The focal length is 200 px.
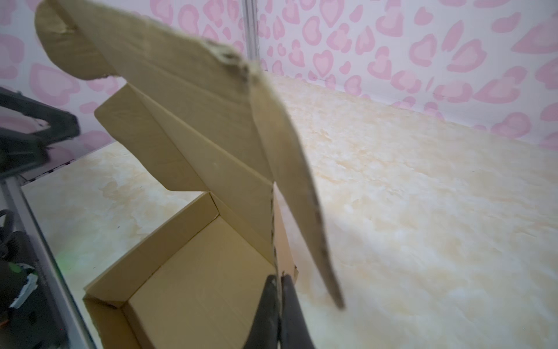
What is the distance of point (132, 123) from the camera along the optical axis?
0.171 metres

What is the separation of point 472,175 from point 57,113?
574 mm

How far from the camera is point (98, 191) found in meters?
0.354

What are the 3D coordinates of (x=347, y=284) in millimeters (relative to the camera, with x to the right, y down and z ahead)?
(88, 127, 244)

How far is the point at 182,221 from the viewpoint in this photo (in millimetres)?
257

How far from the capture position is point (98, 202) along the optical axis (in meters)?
0.338

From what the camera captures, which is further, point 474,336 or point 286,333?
point 474,336

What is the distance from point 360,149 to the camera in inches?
16.63

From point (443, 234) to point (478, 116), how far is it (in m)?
0.383

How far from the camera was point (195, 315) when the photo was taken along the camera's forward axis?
0.223 m

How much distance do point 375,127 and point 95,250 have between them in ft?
1.898

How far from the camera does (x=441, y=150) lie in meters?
0.415

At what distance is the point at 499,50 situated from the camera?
0.406m

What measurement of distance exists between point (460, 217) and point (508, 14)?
0.395 meters

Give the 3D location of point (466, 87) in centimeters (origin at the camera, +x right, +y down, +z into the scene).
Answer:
(45.3, -19.6, 46.5)

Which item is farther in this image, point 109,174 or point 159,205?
point 109,174

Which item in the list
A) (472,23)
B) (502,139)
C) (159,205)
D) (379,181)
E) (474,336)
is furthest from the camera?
(502,139)
